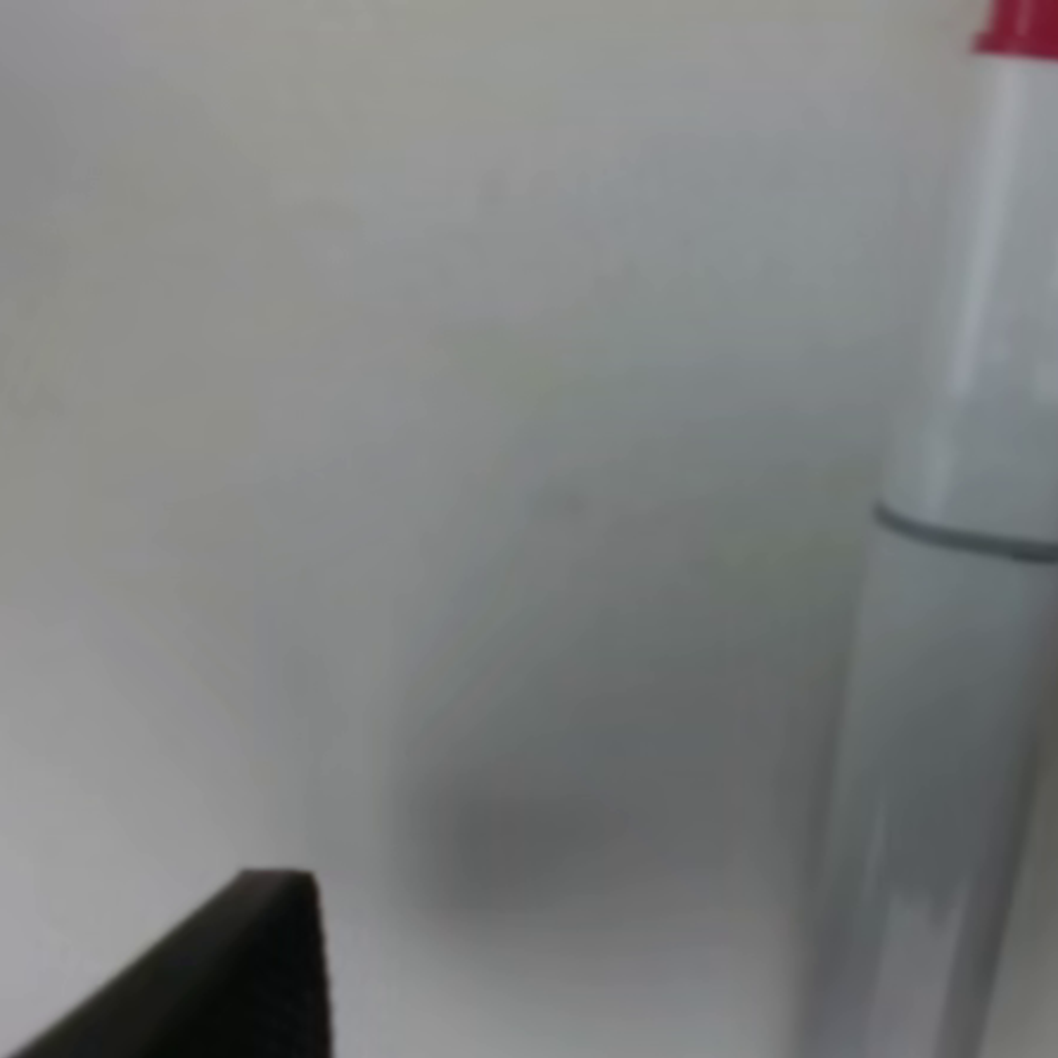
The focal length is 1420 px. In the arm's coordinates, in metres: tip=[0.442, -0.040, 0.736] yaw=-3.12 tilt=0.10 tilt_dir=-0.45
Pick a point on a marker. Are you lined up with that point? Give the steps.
Marker: at (971, 712)
Where the gripper would land: (772, 851)
Offset right in the picture ≈ 0.017 m
Offset up in the picture ≈ 0.019 m
Picture right, in the arm's axes = (cos(yaw), sin(yaw)) = (cos(-3.12), sin(-3.12)) = (-1.000, -0.022)
Picture up, in the arm's axes = (-sin(yaw), cos(yaw)) = (0.022, -1.000)
Move = offset right × picture right + offset up × picture up = 0.017 × (-1.000, -0.022) + 0.019 × (0.022, -1.000) = (-0.017, -0.019) m
Target = tip + move = (0.442, -0.040) + (-0.017, -0.019) = (0.425, -0.059) m
Length of the move = √((-0.017)² + (-0.019)²) = 0.025 m
Lined up (within 0.02 m)? 0.025 ≥ 0.02, so no
